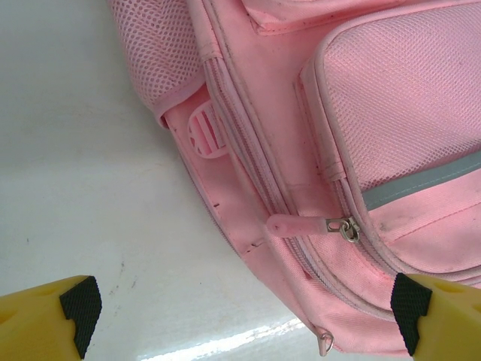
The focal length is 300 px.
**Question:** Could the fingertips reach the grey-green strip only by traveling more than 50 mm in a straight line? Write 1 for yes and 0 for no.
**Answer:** 1

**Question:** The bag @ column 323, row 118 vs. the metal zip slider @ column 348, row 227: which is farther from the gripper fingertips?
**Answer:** The bag.

